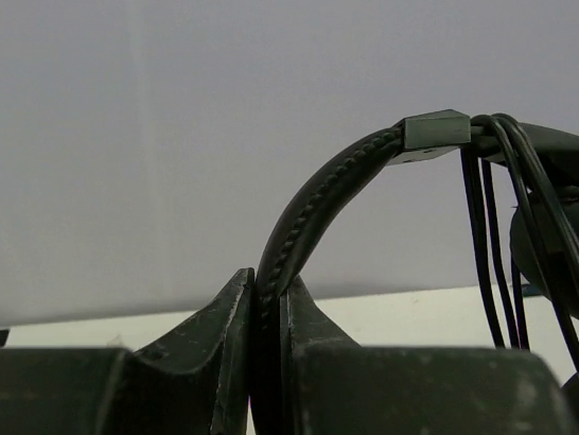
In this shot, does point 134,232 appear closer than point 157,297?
Yes

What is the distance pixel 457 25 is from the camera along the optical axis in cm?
47.3

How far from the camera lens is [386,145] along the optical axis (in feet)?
0.418

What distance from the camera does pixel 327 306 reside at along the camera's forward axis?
73.1cm

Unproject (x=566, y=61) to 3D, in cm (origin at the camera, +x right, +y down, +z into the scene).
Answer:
(34.8, -19.6, 52.9)

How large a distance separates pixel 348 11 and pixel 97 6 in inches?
9.70

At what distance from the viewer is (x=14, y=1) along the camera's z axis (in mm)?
371

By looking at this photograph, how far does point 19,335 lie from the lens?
615 millimetres

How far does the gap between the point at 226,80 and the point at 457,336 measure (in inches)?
22.39

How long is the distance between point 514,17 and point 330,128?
0.788ft

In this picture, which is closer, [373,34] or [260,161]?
[373,34]

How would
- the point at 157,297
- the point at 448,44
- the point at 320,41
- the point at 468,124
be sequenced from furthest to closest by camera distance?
the point at 157,297
the point at 448,44
the point at 320,41
the point at 468,124

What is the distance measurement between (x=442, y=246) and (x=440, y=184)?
14.1 centimetres

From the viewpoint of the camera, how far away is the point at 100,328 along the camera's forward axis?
2.105ft

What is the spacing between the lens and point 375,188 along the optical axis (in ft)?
1.968

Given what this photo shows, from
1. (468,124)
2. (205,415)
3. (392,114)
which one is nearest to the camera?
(205,415)

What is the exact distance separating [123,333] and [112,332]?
0.017 meters

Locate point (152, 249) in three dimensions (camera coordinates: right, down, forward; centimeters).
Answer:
(-19.5, 4.6, 58.6)

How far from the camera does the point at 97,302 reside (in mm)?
629

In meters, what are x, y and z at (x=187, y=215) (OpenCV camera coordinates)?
(-0.138, -0.002, 0.562)

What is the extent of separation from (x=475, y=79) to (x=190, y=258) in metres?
0.451

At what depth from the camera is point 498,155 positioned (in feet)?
0.477
